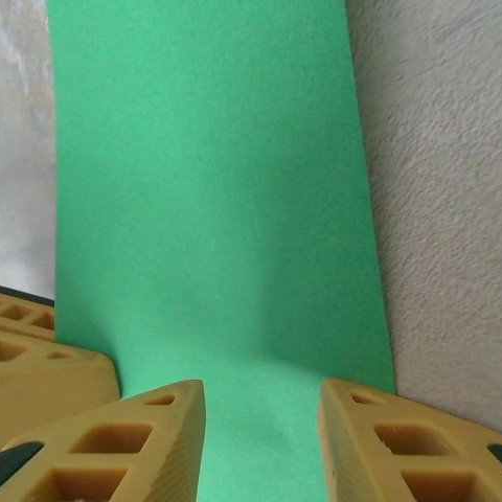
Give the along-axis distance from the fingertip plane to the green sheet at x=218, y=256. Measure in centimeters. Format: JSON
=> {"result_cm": 1.9}
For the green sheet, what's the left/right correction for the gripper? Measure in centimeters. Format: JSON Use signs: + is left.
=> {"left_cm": 1.2}
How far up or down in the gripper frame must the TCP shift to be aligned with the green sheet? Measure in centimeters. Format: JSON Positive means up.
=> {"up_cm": 2.6}
